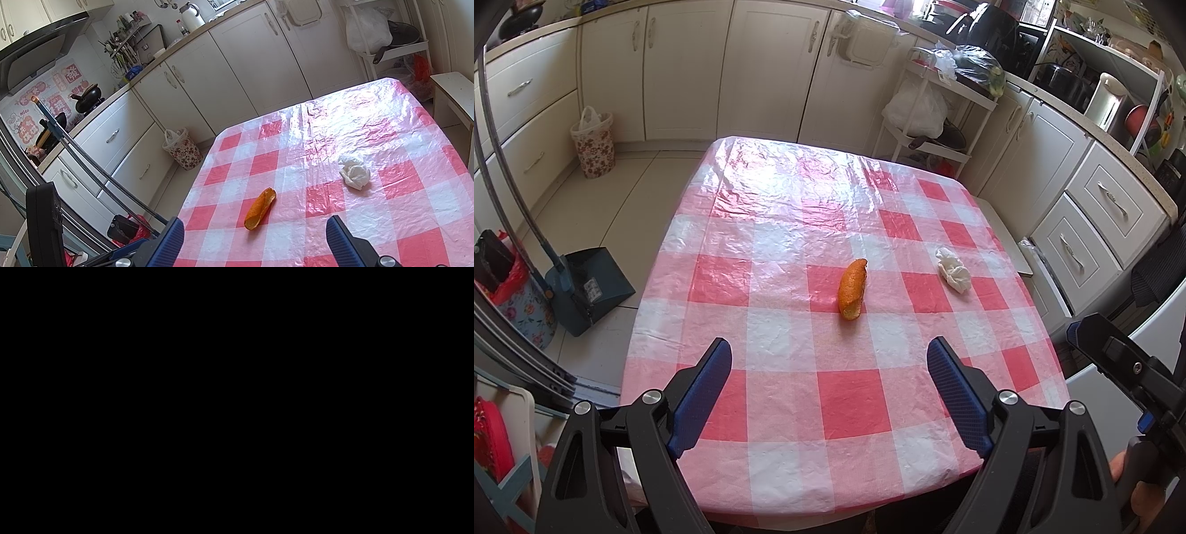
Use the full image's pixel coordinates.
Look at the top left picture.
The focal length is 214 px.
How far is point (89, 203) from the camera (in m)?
0.901
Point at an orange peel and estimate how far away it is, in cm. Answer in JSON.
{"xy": [259, 209], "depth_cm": 30.2}
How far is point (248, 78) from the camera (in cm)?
119.8
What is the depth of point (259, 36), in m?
1.007
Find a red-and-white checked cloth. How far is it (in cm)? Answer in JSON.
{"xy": [428, 244], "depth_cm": 15.4}
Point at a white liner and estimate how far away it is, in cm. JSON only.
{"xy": [176, 138], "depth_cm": 139.1}
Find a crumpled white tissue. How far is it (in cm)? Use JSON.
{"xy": [355, 172], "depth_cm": 26.1}
